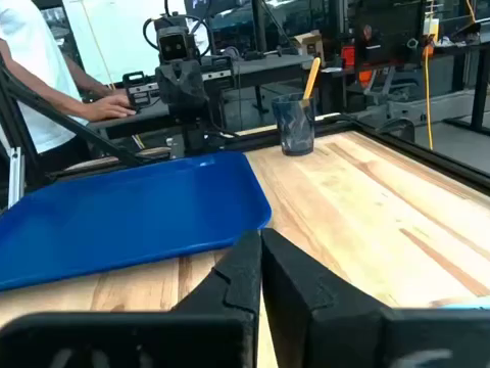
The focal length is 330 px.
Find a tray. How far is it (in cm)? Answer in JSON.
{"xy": [114, 220], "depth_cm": 53.7}
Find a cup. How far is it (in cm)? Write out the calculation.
Position in the image: (293, 110)
Endpoints: (278, 128), (313, 121)
Size in the image = sqrt((313 - 278)**2 + (128 - 121)**2) = 36 px
Actual size ~ 7.1 cm
Depth = focal length * actual size / size in the image = 330 * 7.1 / 36 = 65.1 cm
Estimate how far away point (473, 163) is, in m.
2.575
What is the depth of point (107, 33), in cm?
304.5
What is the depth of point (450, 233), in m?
0.377
